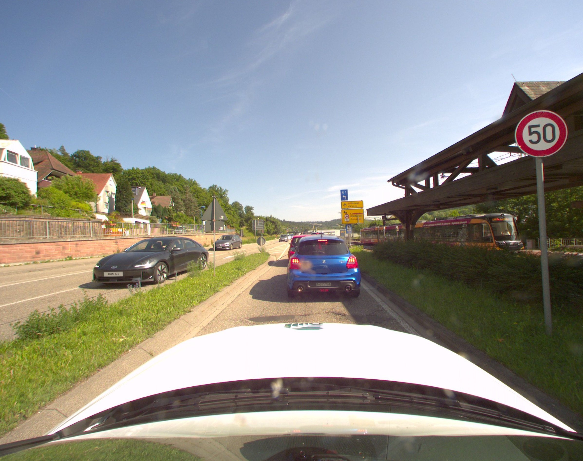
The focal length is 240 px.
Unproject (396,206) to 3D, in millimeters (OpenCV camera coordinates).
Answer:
(4834, -1079, 10653)

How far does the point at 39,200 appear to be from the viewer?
67.7 feet

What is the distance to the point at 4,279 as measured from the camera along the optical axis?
9.16 metres

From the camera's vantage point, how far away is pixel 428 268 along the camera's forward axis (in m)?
7.46

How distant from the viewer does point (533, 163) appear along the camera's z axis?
4.34 meters

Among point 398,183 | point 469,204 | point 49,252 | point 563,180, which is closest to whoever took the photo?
point 563,180

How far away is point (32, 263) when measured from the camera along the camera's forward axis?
13.1 m

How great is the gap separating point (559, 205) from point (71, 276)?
34349mm

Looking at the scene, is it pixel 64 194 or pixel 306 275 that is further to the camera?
pixel 64 194

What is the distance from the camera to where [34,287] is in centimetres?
776

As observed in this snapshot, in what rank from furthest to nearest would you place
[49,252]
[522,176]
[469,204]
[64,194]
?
1. [64,194]
2. [49,252]
3. [469,204]
4. [522,176]

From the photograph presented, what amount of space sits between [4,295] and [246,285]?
21.1 ft

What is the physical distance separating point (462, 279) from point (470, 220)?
56.7 ft

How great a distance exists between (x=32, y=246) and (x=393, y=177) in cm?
1952

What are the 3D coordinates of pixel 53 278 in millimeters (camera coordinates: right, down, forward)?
(-9099, 1810, 9411)

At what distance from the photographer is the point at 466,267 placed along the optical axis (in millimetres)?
5528

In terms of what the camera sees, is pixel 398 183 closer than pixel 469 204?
No

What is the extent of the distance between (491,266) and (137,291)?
867 cm

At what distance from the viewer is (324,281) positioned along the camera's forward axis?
528cm

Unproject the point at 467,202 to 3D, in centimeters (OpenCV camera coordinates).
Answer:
(754, -119, 980)

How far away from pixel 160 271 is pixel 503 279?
29.6 ft

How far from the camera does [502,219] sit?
16.9 m
